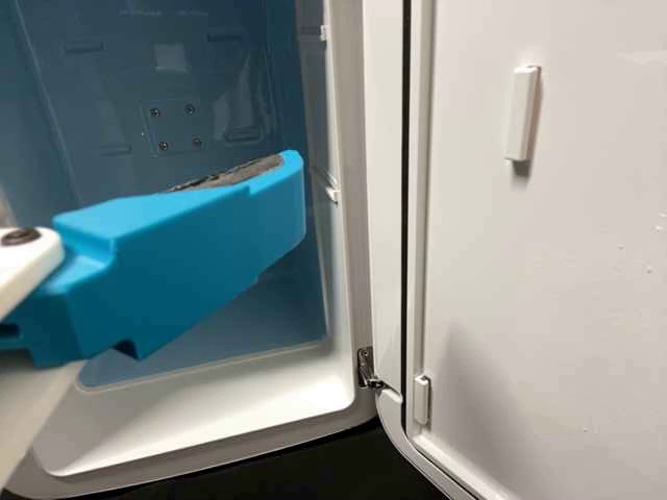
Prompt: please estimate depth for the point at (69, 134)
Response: Around 392 millimeters

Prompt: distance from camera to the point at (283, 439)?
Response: Around 332 millimeters

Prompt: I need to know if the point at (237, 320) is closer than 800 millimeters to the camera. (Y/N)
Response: Y

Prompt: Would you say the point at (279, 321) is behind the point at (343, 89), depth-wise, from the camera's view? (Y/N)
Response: Y

